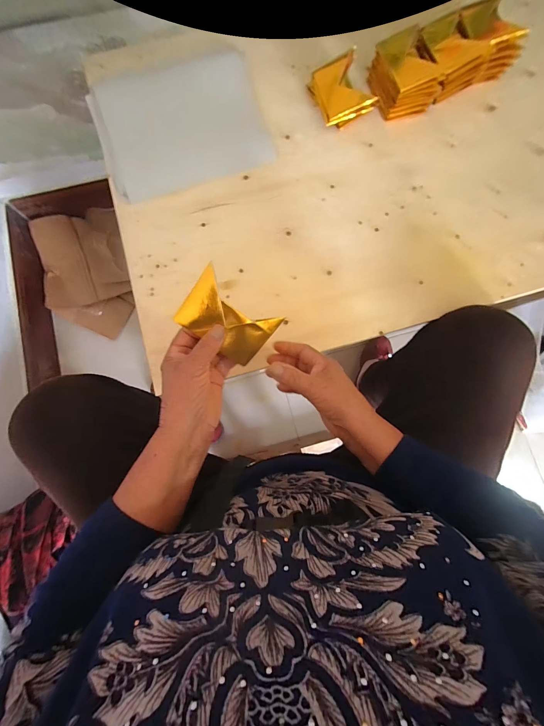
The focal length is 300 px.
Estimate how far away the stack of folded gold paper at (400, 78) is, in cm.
50.6
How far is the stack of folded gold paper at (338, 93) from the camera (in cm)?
50.6
